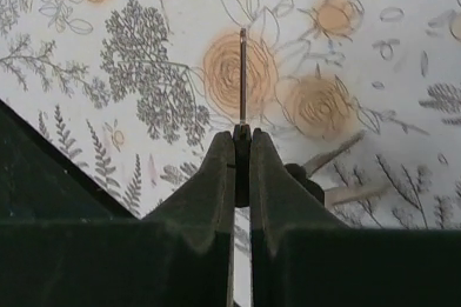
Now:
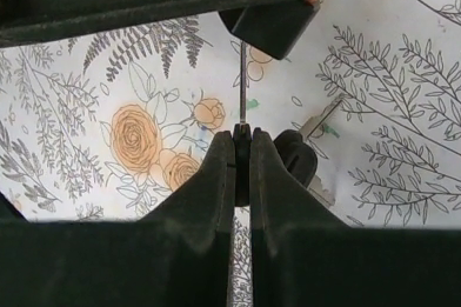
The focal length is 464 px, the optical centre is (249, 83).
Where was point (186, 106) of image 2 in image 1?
out of view
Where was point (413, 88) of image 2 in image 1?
out of view
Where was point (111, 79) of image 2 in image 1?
out of view
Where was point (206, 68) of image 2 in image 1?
out of view
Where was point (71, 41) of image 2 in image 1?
out of view
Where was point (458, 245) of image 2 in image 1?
on the gripper
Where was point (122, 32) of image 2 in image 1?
out of view
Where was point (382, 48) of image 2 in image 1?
out of view
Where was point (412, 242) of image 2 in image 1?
on the gripper
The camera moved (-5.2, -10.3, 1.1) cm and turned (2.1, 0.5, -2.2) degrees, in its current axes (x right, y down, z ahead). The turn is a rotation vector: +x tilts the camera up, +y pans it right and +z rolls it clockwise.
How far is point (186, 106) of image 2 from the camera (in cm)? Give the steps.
In image 1: out of view, so can't triangulate
Estimated depth ≈ 24.1 cm
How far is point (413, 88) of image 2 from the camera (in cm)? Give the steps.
In image 1: out of view, so can't triangulate
Estimated depth ≈ 18.0 cm
